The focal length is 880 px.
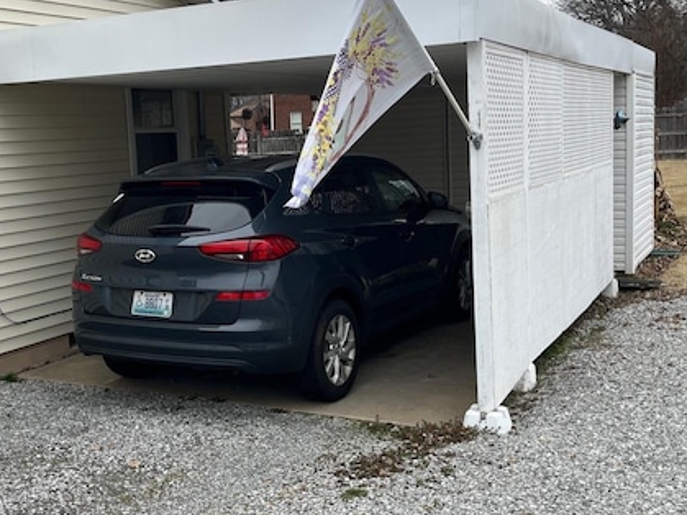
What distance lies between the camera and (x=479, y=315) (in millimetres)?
5193

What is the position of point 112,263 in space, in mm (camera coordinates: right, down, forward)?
(-1478, 37, 5563)

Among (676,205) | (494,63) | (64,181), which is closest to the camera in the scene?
(494,63)

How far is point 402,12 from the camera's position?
15.7 feet

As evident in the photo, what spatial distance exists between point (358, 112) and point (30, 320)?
12.9 feet

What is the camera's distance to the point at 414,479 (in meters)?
4.55

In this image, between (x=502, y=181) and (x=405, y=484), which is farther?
(x=502, y=181)

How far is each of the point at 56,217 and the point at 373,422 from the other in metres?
3.51

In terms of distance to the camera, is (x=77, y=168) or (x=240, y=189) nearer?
(x=240, y=189)

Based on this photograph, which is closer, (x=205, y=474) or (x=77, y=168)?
(x=205, y=474)

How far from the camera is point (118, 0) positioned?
320 inches

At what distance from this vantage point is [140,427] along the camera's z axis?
214 inches

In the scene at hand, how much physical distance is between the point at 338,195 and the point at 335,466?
6.73 feet

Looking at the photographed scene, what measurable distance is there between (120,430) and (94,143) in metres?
3.32

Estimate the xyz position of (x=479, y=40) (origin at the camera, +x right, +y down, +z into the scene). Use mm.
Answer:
(743, -1192, 4899)

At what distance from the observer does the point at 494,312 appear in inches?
206

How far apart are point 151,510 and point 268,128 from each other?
142 feet

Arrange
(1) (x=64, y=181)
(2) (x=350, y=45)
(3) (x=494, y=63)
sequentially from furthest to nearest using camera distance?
(1) (x=64, y=181) → (3) (x=494, y=63) → (2) (x=350, y=45)

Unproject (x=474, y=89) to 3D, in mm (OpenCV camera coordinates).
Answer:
(729, -939, 4990)

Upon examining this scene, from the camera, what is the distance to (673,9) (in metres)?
34.5

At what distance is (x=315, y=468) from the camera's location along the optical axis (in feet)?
15.5

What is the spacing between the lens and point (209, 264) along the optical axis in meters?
5.26

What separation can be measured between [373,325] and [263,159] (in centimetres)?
140
